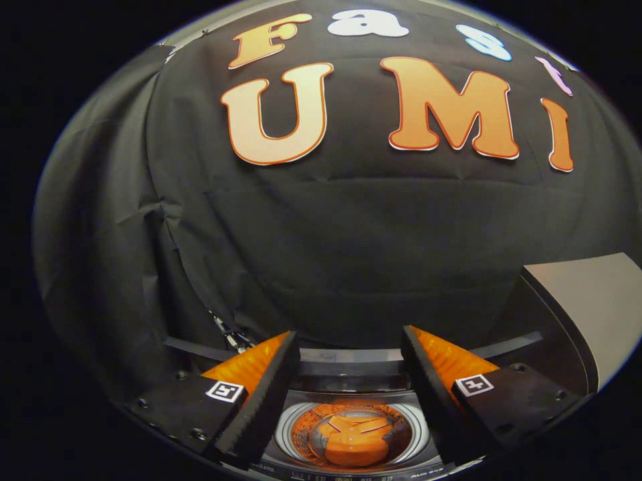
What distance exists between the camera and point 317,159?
498 millimetres

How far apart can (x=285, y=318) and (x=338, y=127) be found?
0.740 m

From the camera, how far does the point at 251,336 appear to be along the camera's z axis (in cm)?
73.8

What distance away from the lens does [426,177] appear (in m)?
0.460

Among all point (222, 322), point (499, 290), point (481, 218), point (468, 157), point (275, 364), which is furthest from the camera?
point (222, 322)

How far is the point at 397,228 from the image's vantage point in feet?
1.743

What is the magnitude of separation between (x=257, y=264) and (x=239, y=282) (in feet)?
0.392

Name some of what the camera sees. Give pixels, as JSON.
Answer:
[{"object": "small square marker tag", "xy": [226, 391]}, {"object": "washing machine lid", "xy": [596, 307]}, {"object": "drum", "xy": [302, 434]}]

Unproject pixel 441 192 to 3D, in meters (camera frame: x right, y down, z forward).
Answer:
(0.296, -0.142, 0.466)

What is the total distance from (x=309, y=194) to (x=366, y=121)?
25.5cm

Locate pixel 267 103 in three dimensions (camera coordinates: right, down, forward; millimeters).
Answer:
(-160, -419, 447)

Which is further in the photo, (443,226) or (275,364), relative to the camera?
(443,226)

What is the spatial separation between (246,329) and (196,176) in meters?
0.645

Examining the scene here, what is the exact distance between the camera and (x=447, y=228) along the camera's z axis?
50.0cm

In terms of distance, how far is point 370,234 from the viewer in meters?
0.554

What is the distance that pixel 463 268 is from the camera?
53.2 cm

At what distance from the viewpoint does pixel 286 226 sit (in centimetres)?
59.6
